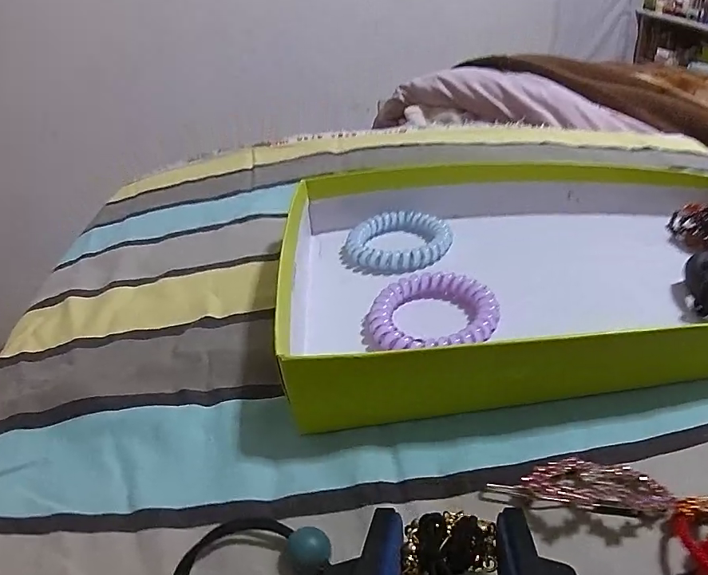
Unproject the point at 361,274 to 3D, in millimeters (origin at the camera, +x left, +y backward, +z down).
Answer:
(-4, -238, -6)

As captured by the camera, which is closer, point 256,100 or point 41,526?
point 41,526

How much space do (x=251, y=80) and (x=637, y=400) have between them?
125.6cm

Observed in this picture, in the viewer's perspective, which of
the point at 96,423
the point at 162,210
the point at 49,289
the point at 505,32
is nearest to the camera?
the point at 96,423

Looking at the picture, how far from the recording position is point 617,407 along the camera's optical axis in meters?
0.16

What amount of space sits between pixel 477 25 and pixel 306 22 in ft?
2.05

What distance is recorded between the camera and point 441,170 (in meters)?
0.27

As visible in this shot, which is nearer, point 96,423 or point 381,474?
point 381,474

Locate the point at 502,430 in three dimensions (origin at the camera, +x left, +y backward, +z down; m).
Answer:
(-0.050, -0.154, 0.048)

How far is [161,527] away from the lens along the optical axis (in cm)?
13.8

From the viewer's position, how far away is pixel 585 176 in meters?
0.27

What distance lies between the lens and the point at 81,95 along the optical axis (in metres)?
0.97

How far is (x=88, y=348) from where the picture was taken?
22.1 centimetres

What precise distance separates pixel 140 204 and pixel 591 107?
533 millimetres

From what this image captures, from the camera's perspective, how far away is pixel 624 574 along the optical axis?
0.10 meters

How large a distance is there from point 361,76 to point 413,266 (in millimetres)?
1282

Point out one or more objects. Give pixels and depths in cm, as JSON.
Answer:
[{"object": "striped bed cover", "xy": [138, 444], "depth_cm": 16.8}, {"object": "green box", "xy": [577, 380], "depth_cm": 15.4}]

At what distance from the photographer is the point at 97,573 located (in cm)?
12.5
